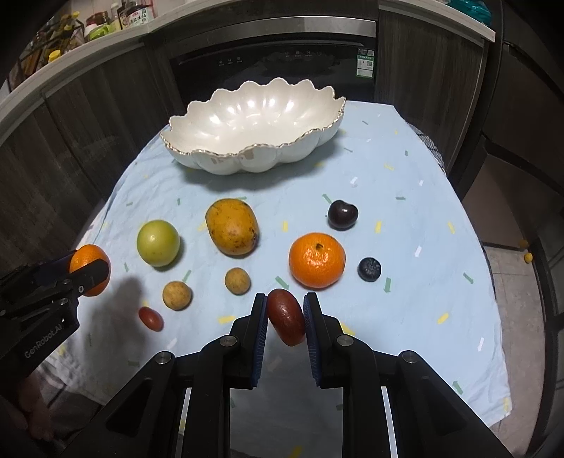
Input: How far does the small dark red oval fruit at (285, 317) lie from the point of view of this shot?
A: 61mm B: 110mm
Output: B
Input: Which is at a greater distance from the camera, the dark cherry at (343, 215) or the spot at pixel (188, 200)?
A: the dark cherry at (343, 215) B: the spot at pixel (188, 200)
Output: B
Input: Which one is closer up, the oven at (274, 60) or the green apple at (157, 242)?
A: the oven B: the green apple
Output: B
Input: Is the red cherry tomato at (151, 319) further away from the camera than the spot at pixel (130, 137)?
A: No B: Yes
Output: A
Input: Find the distance between the white scalloped bowl at (211, 157) and the camera.
A: 107mm B: 209mm
Output: B
Input: If I'm looking through this camera, how far away is the mango at (231, 226)?
A: 120mm B: 190mm
Output: B
Input: Which has the larger distance to the camera, the blue confetti-print tablecloth at (404, 218) or the blueberry at (369, 268)?
A: the blue confetti-print tablecloth B: the blueberry
Output: A
